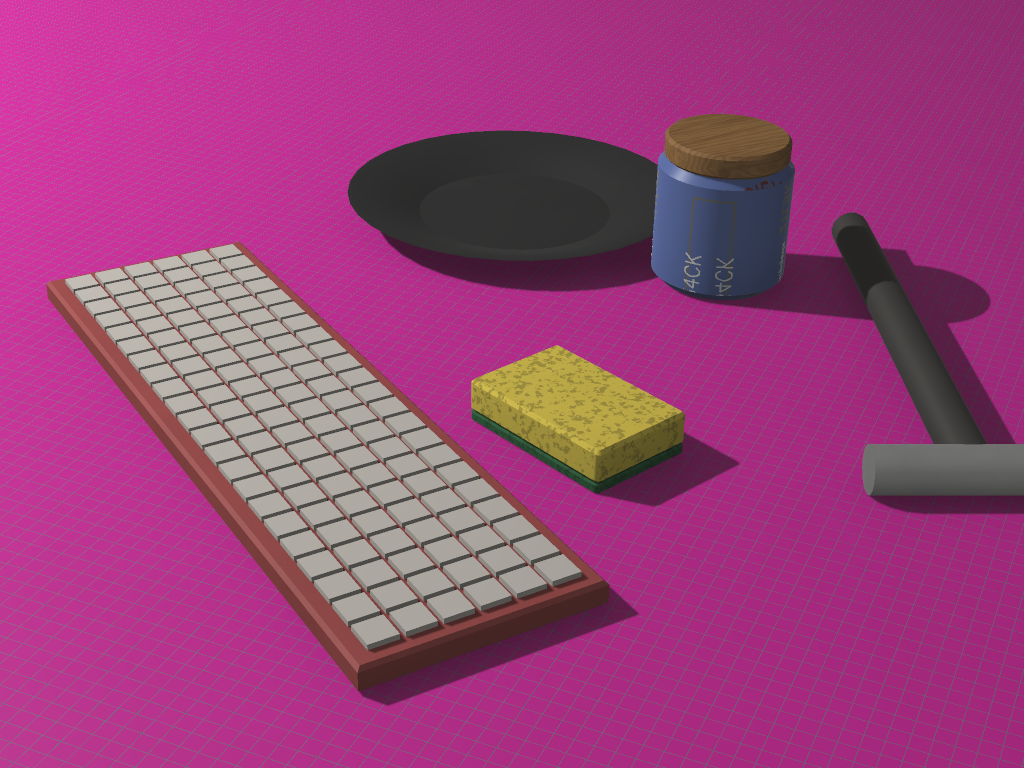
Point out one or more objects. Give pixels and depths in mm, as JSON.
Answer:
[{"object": "plate", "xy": [509, 195], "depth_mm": 1194}, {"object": "keyboard", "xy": [323, 465], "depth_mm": 848}]

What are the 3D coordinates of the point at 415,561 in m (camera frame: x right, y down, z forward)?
(-0.045, 0.083, 0.776)

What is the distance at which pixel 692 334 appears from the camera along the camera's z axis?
3.346 feet

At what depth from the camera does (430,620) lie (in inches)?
29.03

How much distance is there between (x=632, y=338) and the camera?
101.4 centimetres

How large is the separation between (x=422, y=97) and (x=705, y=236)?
1.388ft

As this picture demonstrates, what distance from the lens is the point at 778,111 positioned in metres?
1.37

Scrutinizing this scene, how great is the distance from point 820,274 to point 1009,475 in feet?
0.91

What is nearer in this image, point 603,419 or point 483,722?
point 483,722

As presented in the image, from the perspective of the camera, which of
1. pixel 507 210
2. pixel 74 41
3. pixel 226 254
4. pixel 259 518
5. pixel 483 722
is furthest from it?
pixel 74 41

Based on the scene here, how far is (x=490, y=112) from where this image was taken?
4.445 feet

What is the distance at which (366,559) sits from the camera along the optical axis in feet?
2.55

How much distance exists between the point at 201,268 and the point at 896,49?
76.3 centimetres

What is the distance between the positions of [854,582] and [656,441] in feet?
0.44

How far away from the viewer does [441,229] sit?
1139 mm

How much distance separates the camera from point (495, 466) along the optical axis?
88.2cm

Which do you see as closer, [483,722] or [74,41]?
[483,722]

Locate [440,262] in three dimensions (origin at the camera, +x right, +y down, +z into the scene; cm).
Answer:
(-4.7, -8.1, 110.2)
